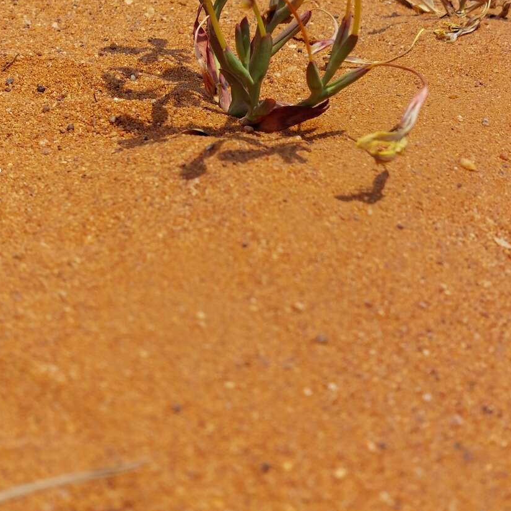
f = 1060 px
Question: need width of the red-tinged leaf at base at (285, 115)
Answer: 0.9 centimeters

Question: Depth of the red-tinged leaf at base at (285, 115) from the viewer?
Answer: 35.5 centimeters

